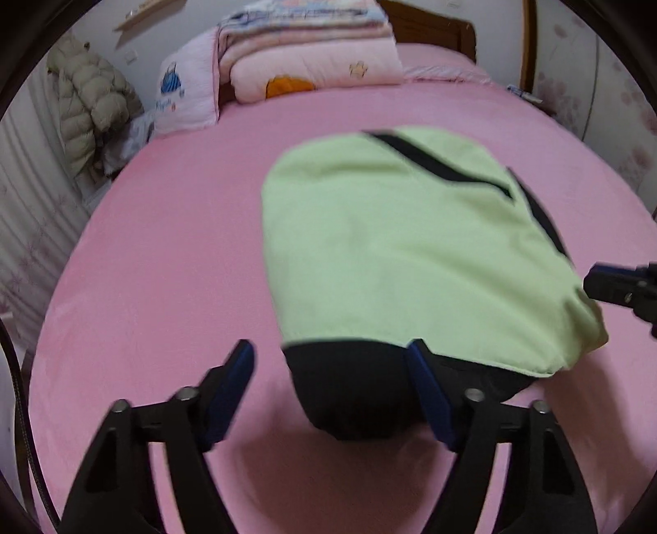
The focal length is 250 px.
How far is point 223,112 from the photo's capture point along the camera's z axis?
0.778m

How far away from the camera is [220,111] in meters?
0.799

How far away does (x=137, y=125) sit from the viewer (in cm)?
91.3

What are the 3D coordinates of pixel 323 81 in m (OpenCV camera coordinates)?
(-0.013, -0.717, 0.713)

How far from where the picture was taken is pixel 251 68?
2.114ft

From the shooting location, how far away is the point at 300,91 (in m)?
0.739

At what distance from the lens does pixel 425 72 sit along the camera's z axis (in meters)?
0.809

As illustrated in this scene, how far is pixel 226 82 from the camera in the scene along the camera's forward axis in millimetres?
682

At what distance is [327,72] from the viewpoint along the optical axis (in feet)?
2.261

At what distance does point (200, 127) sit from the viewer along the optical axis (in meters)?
0.720
